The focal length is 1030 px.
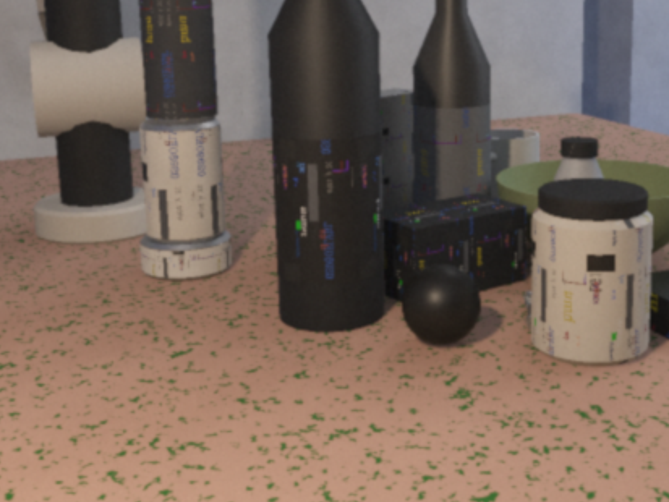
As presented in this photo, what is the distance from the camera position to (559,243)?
71.6cm

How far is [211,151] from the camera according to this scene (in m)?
0.946

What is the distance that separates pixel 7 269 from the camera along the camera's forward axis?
3.348 feet

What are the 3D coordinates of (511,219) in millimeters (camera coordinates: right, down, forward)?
(157, -28, 904)

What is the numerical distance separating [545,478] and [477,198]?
1.313 feet

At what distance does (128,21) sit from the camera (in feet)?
5.207

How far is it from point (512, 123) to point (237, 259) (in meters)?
0.893

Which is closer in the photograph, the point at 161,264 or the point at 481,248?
the point at 481,248

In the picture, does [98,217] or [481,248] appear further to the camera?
[98,217]

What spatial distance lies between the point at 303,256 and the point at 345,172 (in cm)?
7.5

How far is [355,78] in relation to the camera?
77.3cm

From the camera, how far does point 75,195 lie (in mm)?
1112

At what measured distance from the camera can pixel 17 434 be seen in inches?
26.35

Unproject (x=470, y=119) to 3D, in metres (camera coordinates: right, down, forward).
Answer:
(0.129, -0.125, 0.960)

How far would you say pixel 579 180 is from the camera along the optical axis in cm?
76.4

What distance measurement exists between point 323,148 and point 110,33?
1.348 feet

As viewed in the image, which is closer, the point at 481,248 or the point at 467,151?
the point at 481,248
